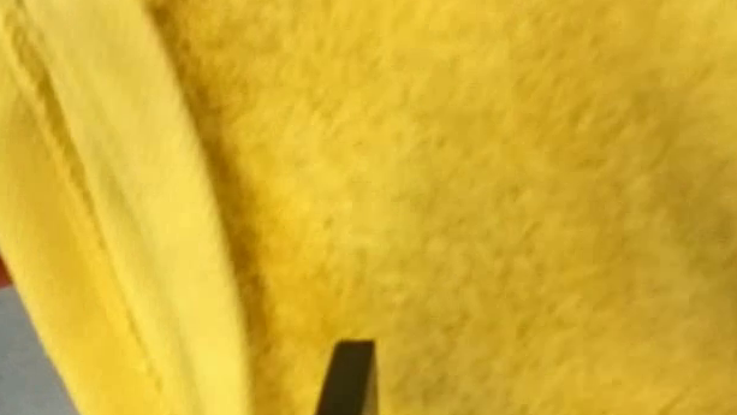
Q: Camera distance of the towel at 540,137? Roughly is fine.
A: I'd say 18 cm.
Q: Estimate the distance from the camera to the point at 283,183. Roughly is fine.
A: Estimated at 18 cm.
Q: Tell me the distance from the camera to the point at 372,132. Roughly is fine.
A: Somewhere near 18 cm.
